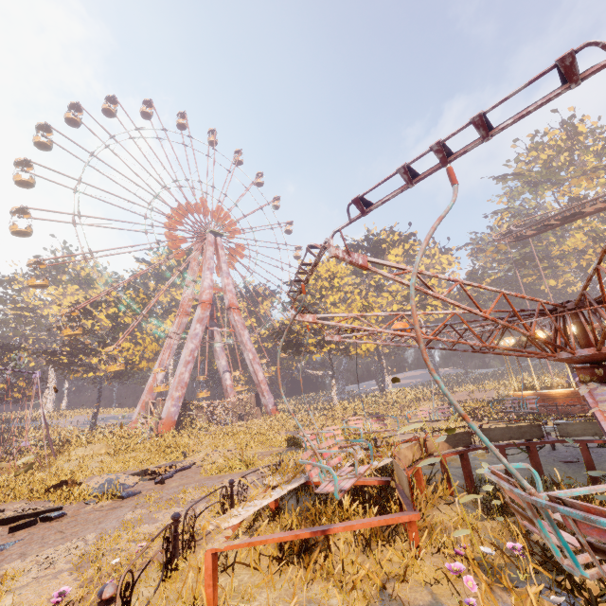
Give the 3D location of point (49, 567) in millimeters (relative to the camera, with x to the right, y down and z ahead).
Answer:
(-4271, 4463, 5109)

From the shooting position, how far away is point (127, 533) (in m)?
5.98

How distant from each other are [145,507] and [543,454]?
12028mm

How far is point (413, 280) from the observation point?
2.07 m

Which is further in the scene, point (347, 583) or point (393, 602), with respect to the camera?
point (347, 583)

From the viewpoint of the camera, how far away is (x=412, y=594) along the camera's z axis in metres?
3.54

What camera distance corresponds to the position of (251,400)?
41.6 meters

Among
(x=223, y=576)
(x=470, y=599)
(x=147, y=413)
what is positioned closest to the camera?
(x=470, y=599)

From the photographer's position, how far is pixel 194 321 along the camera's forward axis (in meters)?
37.3

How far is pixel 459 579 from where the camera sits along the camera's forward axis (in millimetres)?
3711

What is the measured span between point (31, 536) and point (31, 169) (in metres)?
38.8

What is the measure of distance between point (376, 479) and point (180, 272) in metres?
39.3

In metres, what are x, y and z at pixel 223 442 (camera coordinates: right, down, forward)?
(-5.15, 9.10, 19.73)

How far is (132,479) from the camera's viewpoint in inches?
490

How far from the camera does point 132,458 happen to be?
18.5m

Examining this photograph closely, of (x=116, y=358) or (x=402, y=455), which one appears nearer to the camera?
(x=402, y=455)

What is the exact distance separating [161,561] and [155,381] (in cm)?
3733

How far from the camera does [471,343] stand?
5270 mm

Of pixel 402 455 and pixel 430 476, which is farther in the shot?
pixel 430 476

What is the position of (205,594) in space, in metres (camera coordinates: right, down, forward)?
(-1.11, 3.34, 3.48)

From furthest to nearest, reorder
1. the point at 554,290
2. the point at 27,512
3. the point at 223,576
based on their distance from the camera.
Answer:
1. the point at 554,290
2. the point at 27,512
3. the point at 223,576

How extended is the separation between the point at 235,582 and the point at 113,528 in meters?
4.21

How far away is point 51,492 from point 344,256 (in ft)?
49.1
